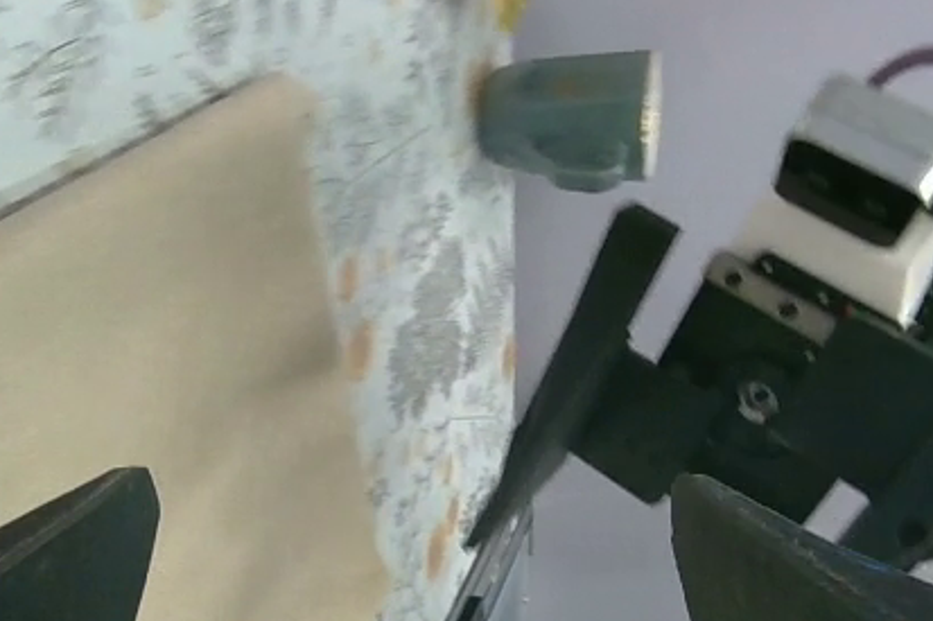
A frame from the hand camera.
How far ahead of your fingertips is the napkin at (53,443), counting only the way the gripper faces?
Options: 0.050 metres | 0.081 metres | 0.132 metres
0.050 metres
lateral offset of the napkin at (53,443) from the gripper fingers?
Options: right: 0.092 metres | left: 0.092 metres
left: 0.092 metres
